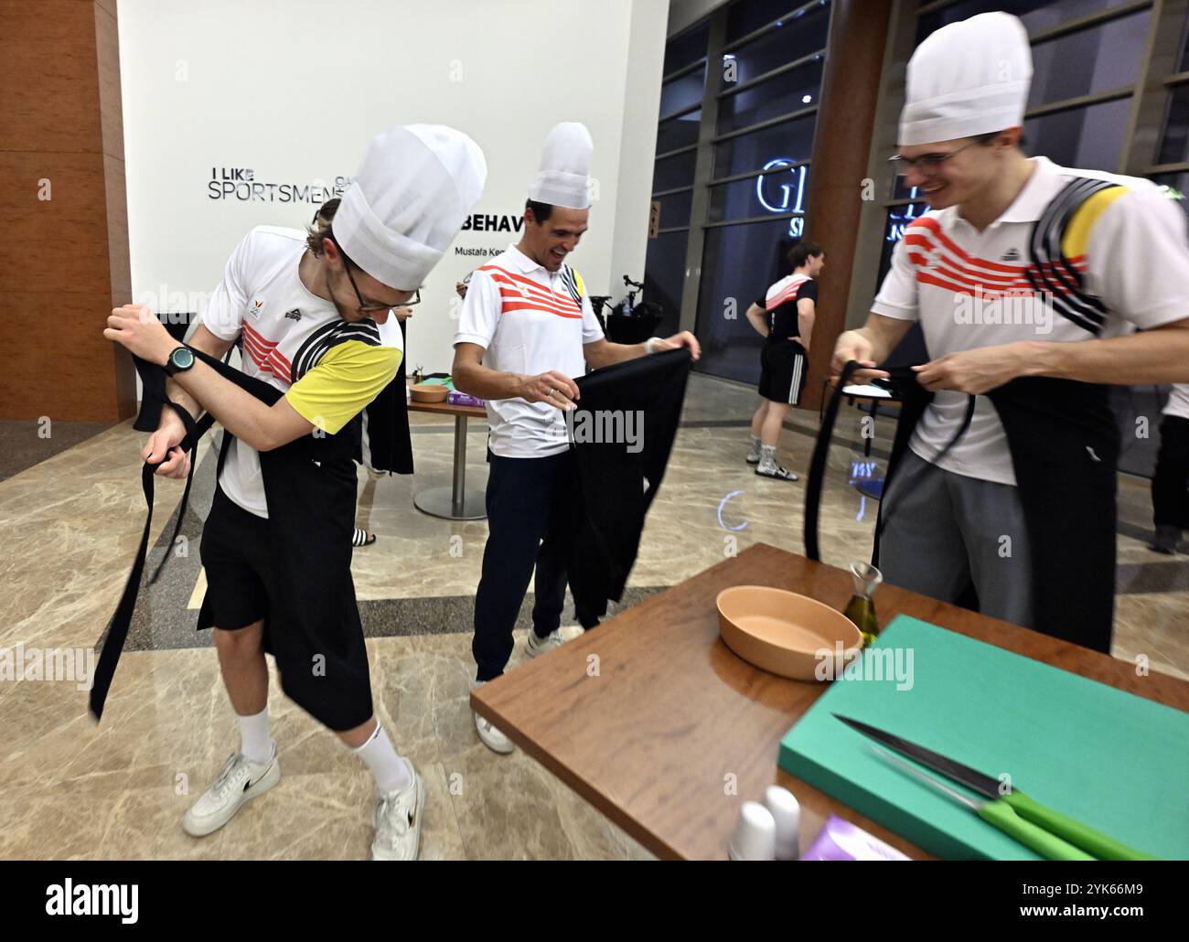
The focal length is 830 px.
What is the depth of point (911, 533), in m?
1.497
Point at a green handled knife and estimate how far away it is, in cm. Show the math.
Location: (1007, 804)
Edge pixels: (833, 713), (1152, 859)
Size in the image = sqrt((1152 - 833)**2 + (859 - 713)**2) = 351 px
Physical size ~ 31.8 cm
Depth = focal length * physical size / size in the image = 830 * 31.8 / 351 = 75.2 cm
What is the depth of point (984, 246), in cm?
134.1
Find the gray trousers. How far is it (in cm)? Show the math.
Location: (958, 539)
Edge pixels: (891, 486), (1031, 600)
Size in the image = sqrt((1031 - 891)**2 + (600 - 486)**2) = 181 px
Physical size ~ 31.7 cm
Depth = focal length * physical size / size in the image = 830 * 31.7 / 181 = 145.4 cm
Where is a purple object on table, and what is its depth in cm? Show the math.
Location: (849, 843)
Edge pixels: (816, 840), (908, 858)
Size in the image = sqrt((908 - 816)**2 + (858 - 840)**2) = 94 px
Physical size ~ 8.6 cm
Depth = focal length * physical size / size in the image = 830 * 8.6 / 94 = 75.9 cm
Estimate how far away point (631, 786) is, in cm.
82.0
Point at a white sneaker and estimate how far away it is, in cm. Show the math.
Location: (400, 820)
Edge pixels: (389, 859), (412, 763)
Size in the image = sqrt((412 - 389)**2 + (859 - 763)**2) = 99 px
Physical size ~ 18.3 cm
Depth = focal length * physical size / size in the image = 830 * 18.3 / 99 = 153.4 cm
